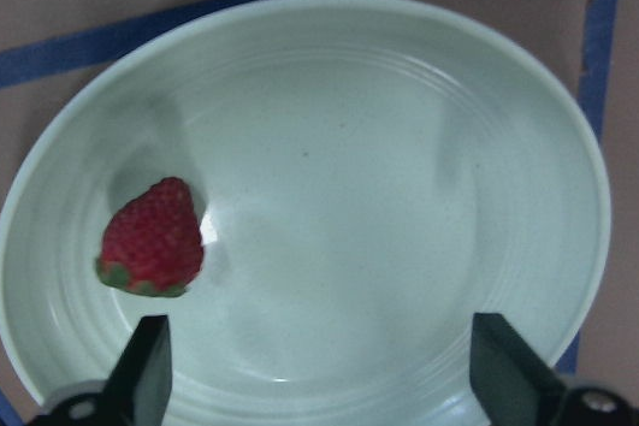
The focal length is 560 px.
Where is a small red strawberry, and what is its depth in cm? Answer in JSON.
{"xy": [152, 254], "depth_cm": 16.0}
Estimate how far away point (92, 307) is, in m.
0.191
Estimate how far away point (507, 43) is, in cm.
14.5
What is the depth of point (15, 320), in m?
0.176
